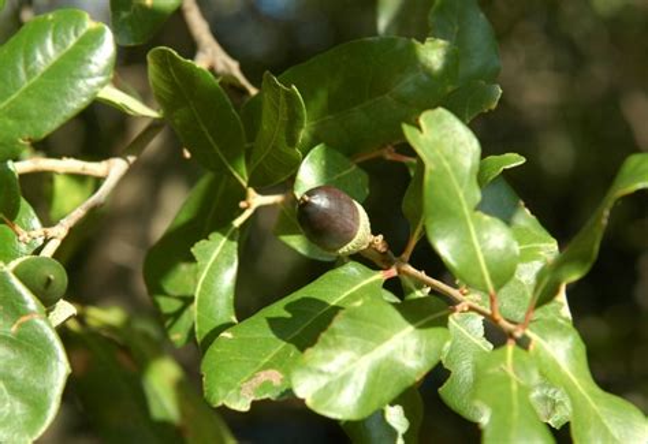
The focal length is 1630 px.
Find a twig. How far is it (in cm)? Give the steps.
Position in the image: (436, 286)
Endpoints: (368, 247), (522, 334)
Size in pixels = √((522 − 368)² + (334 − 247)²) = 177 px
Actual size ≈ 3.9 cm
Depth = focal length × actual size ÷ size in pixels = 1630 × 3.9 ÷ 177 = 35.9 cm
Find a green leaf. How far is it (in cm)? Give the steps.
Position in the image: (457, 204)
Endpoints: (428, 111), (491, 291)
Size in pixels = √((491 − 428)² + (291 − 111)²) = 191 px
Actual size ≈ 3.7 cm
Depth = focal length × actual size ÷ size in pixels = 1630 × 3.7 ÷ 191 = 31.6 cm
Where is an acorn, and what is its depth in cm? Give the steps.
Position in the image: (334, 220)
Endpoints: (301, 197), (367, 246)
Size in pixels = √((367 − 301)² + (246 − 197)²) = 82 px
Actual size ≈ 1.7 cm
Depth = focal length × actual size ÷ size in pixels = 1630 × 1.7 ÷ 82 = 33.8 cm
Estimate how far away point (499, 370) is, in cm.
31.3
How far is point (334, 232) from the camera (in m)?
0.341
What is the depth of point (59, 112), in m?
0.346
